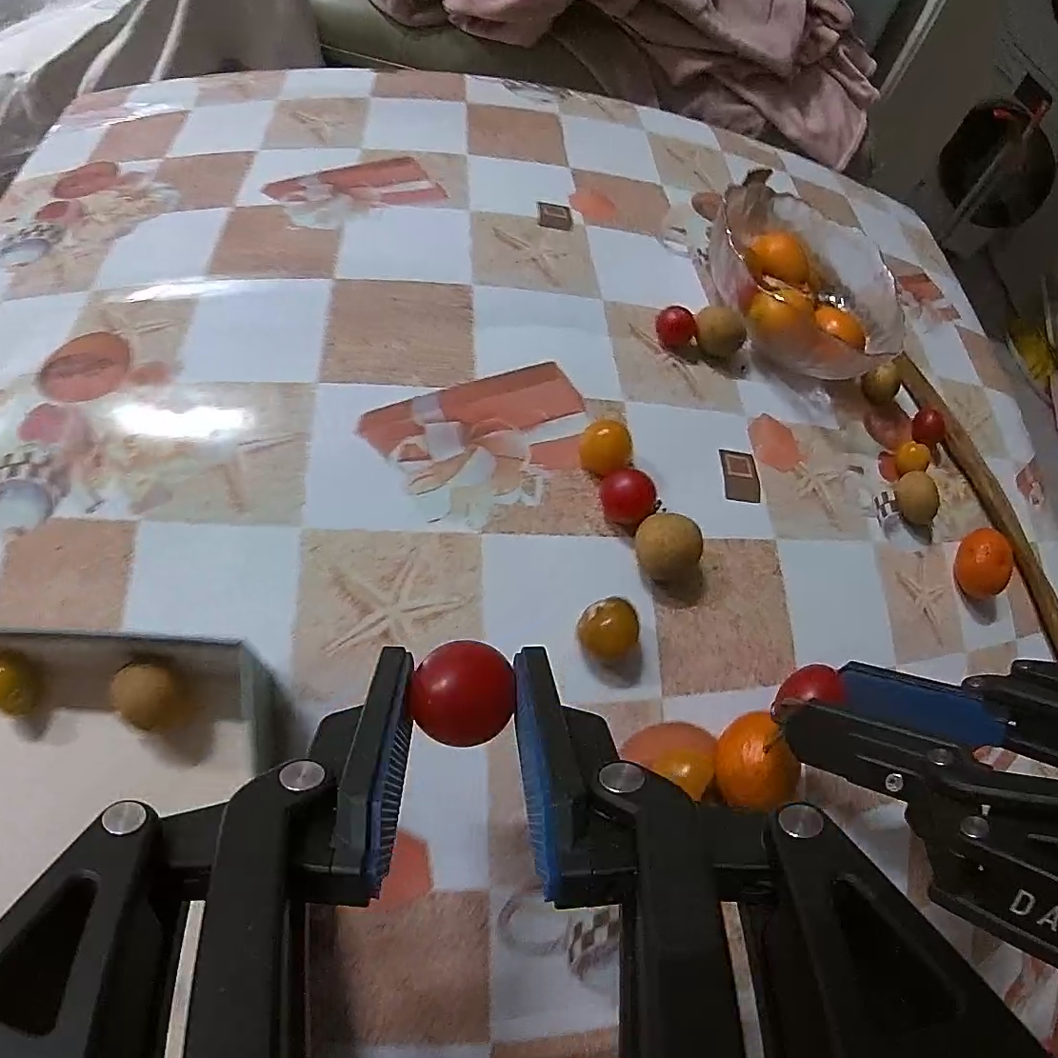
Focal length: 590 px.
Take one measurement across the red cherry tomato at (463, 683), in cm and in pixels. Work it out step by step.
Real span ≈ 2.2 cm
Opposite edges: (463, 640), (463, 748)
Span in the image = 748 − 640 = 108 px
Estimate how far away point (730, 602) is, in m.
0.219
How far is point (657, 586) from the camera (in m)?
0.218
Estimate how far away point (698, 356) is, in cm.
26.9
